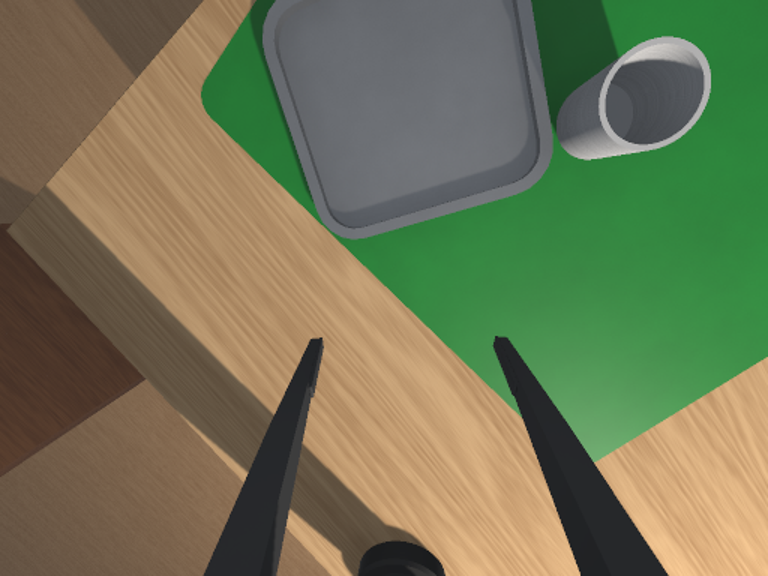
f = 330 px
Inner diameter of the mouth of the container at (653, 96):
44 mm
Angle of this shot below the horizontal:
73°
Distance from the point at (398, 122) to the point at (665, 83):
150 mm
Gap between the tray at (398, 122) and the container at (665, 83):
6 mm
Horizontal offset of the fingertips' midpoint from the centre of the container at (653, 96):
153 mm
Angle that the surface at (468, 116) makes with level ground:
0°
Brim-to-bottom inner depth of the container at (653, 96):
55 mm
